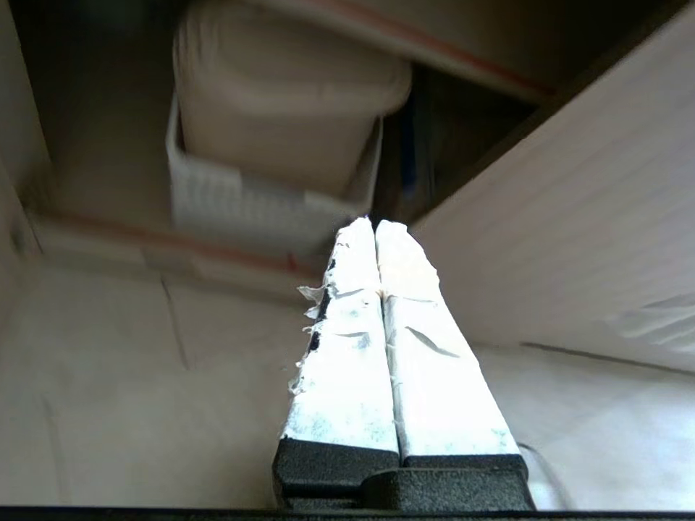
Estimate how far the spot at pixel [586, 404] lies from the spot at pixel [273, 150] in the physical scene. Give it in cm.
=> 84.9
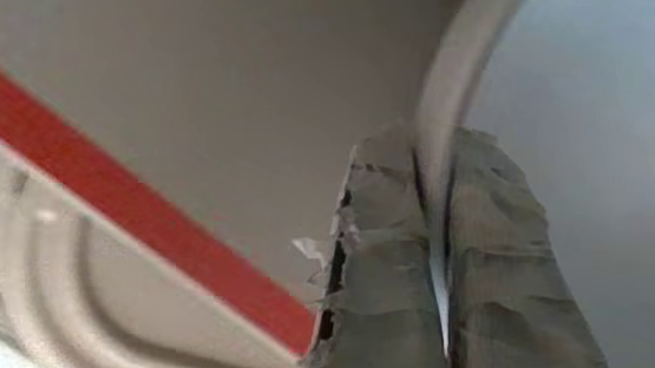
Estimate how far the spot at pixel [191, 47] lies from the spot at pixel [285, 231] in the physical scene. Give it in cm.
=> 4.0
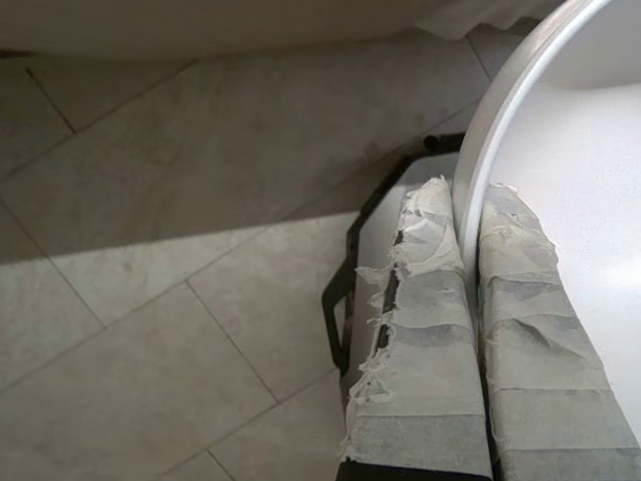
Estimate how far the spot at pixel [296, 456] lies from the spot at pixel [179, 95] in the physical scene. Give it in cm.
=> 77.8
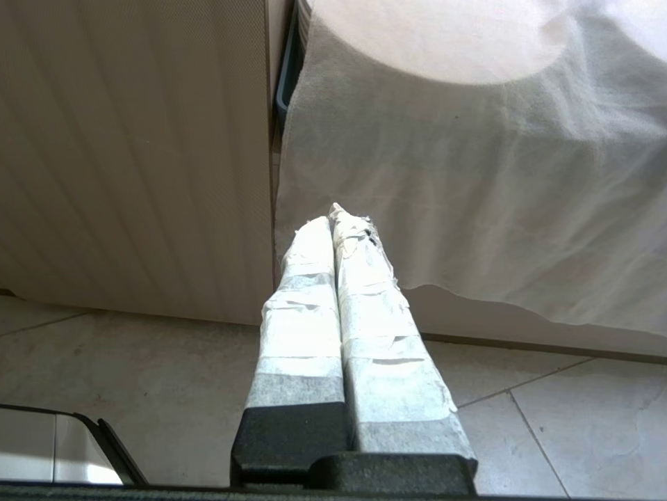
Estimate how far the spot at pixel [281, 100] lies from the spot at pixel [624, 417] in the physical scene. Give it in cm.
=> 70.5
